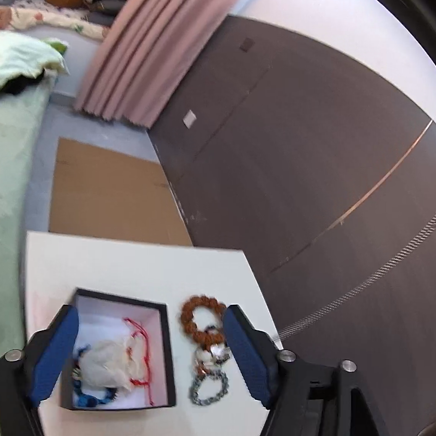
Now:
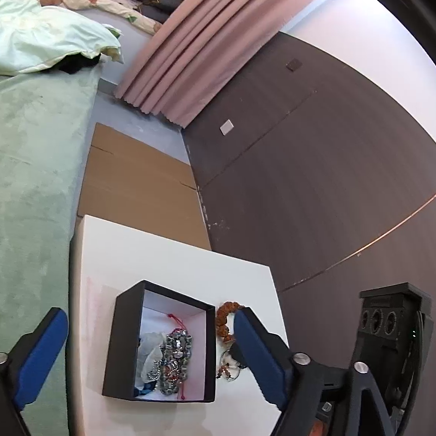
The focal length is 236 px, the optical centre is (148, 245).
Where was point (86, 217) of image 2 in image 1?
[30, 234]
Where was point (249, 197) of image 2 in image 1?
[221, 184]
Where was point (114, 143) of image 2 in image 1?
[79, 154]
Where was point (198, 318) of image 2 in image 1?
[153, 319]
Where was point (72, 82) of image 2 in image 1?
[18, 103]
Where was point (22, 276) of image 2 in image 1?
out of view
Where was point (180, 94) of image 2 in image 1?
[139, 95]
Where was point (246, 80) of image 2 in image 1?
[202, 69]
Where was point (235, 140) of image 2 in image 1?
[199, 130]
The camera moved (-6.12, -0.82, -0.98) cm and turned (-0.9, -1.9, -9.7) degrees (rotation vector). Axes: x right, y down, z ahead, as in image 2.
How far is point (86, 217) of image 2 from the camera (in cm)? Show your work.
In image 1: (30, 234)
Lens distortion: too large to triangulate
Depth ~ 29.5 cm
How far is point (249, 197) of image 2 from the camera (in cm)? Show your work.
In image 1: (221, 184)
Lens distortion: too large to triangulate
Depth ~ 102.3 cm
